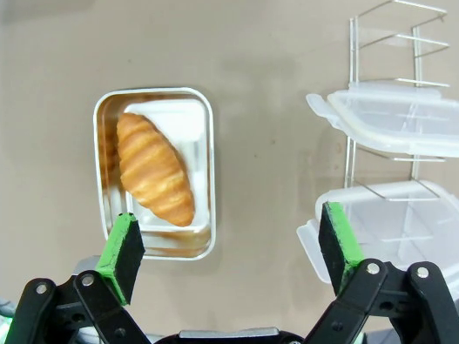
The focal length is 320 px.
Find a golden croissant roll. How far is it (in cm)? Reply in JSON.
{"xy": [153, 175], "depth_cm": 33.0}
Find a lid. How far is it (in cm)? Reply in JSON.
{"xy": [394, 118], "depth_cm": 24.0}
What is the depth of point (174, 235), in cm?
38.3
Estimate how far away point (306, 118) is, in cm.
35.5
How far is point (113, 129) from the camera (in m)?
0.354
